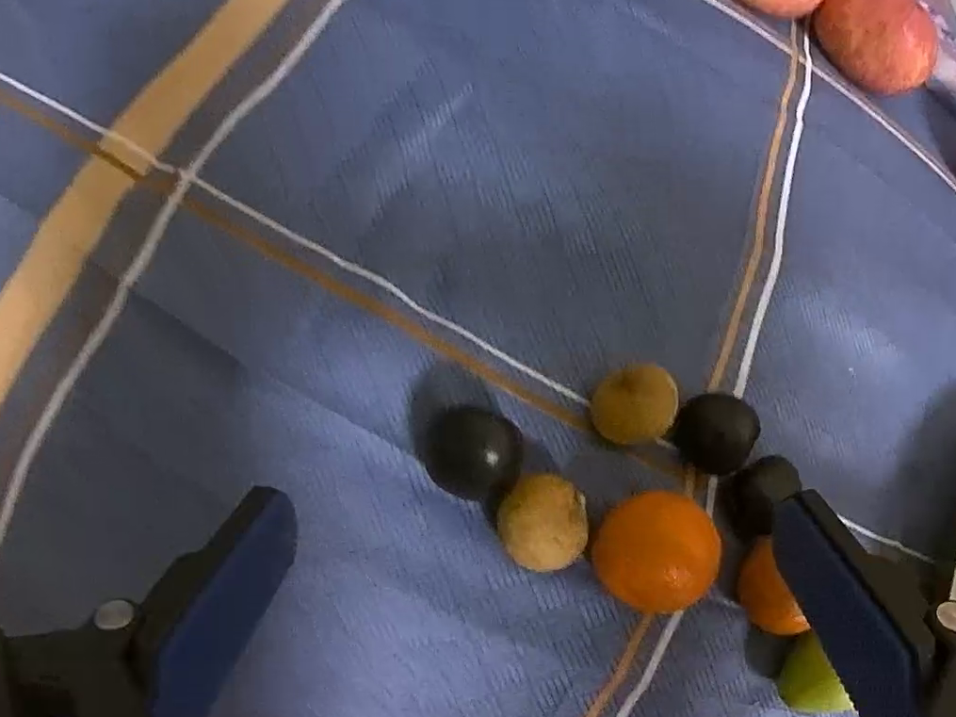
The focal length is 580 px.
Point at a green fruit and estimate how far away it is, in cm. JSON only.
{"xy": [633, 405], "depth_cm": 16.2}
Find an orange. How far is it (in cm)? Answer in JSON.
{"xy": [654, 554], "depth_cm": 14.0}
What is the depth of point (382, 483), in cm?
15.3
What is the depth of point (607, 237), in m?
0.195
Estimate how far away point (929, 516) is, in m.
0.200
